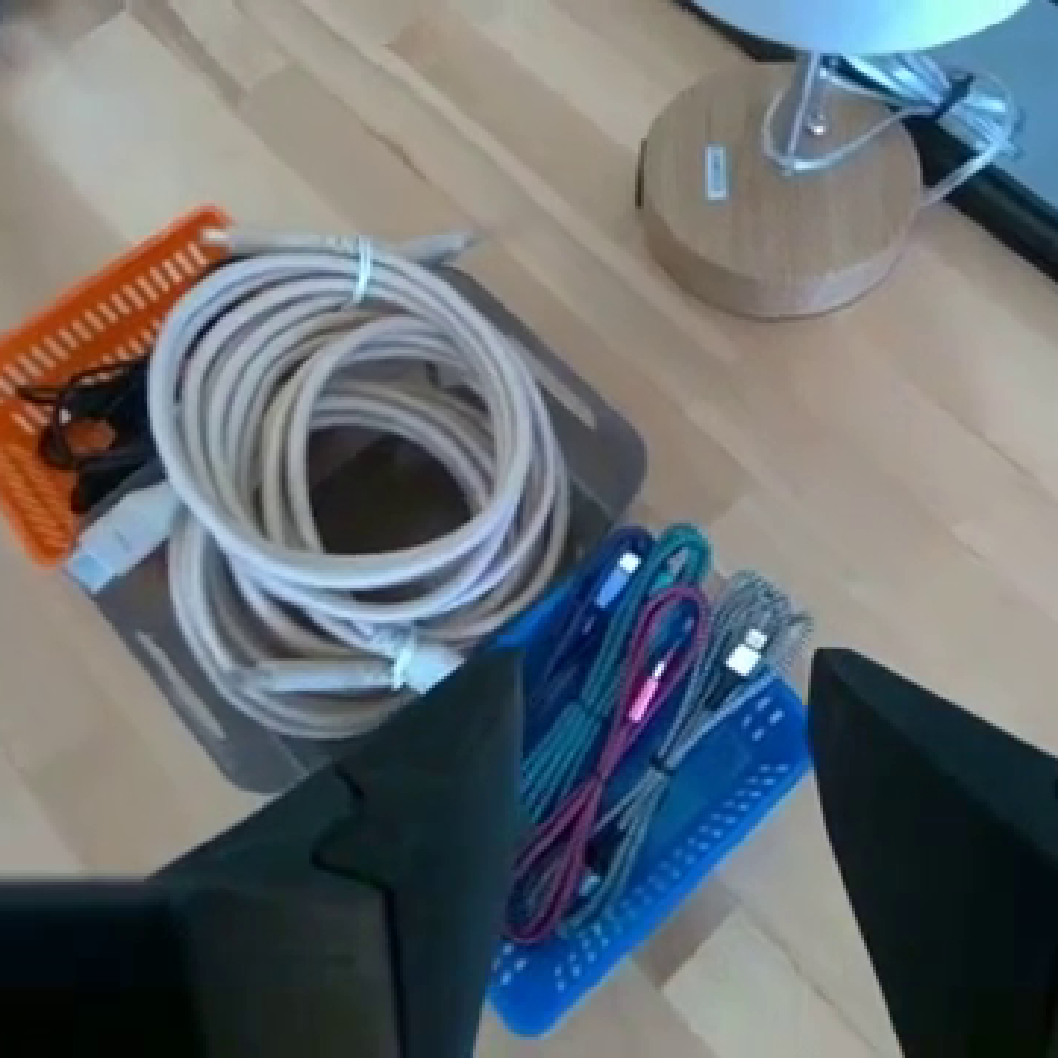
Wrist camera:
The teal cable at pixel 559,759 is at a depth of 0.367 meters.
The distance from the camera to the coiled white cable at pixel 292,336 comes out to 0.344 meters.
